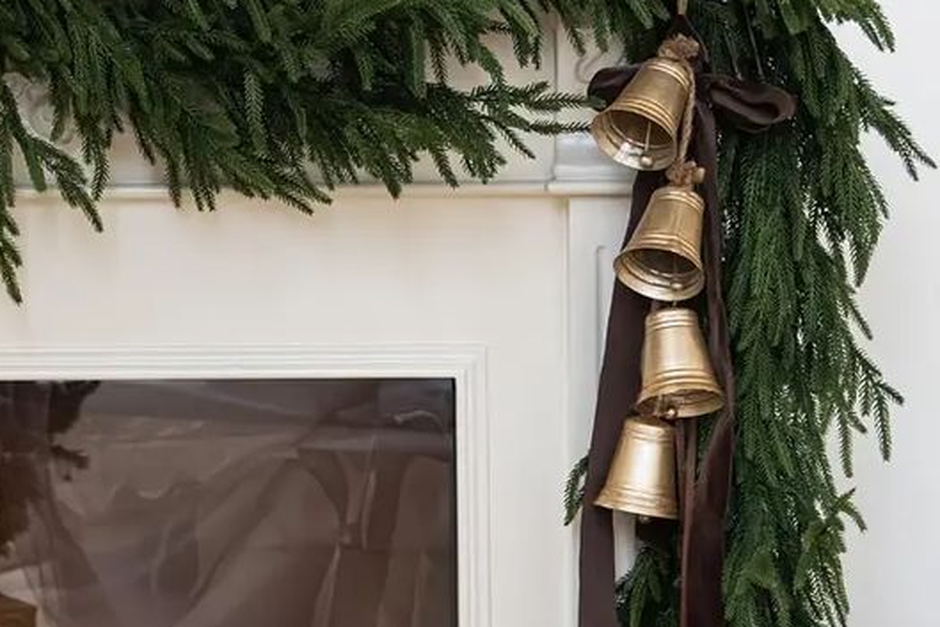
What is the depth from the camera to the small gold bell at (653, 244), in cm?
238.4
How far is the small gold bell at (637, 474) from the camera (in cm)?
239.9
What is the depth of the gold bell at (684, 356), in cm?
238.4
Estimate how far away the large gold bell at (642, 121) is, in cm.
238.4
